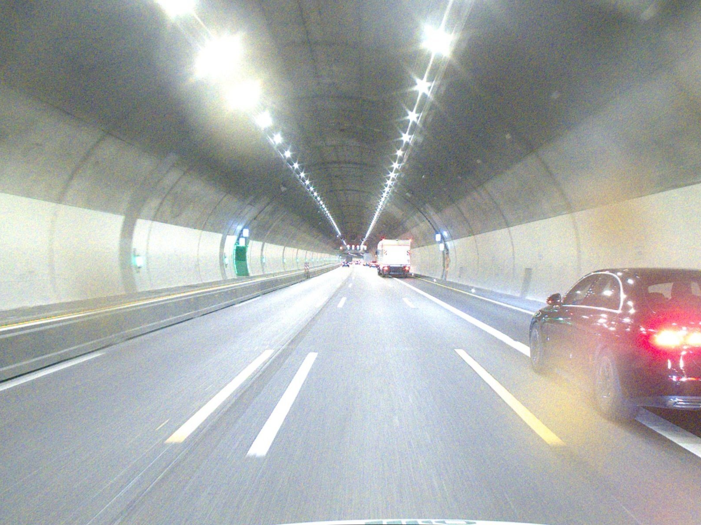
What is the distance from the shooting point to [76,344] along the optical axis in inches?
444

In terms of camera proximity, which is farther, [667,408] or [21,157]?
[21,157]

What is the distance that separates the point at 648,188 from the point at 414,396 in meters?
10.8

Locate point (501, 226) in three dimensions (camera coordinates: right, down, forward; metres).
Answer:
(7.32, -1.67, 33.99)

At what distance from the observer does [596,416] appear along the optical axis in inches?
279

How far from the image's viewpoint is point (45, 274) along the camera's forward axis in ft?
72.8

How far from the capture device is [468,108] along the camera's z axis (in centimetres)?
2431

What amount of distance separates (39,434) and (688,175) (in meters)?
12.9

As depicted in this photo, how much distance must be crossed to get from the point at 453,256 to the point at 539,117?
114ft

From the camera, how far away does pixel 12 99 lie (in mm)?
17260

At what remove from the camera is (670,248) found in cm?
1580

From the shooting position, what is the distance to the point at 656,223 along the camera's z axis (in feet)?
53.6

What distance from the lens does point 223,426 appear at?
641 cm

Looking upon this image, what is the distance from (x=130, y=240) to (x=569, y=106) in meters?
19.6

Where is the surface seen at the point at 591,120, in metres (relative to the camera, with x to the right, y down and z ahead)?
(5.90, -3.32, 17.07)

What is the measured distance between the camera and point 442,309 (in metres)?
23.4

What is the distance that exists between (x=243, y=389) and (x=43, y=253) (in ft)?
53.4

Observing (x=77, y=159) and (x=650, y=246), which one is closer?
(x=650, y=246)

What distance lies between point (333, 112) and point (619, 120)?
19.1m

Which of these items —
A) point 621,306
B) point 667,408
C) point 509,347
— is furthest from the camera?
point 509,347

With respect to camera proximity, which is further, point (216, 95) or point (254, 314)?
point (216, 95)

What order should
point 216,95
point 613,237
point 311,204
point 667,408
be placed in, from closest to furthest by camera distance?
point 667,408 < point 613,237 < point 216,95 < point 311,204

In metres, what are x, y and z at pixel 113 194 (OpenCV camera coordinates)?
(-8.83, -2.40, 26.85)
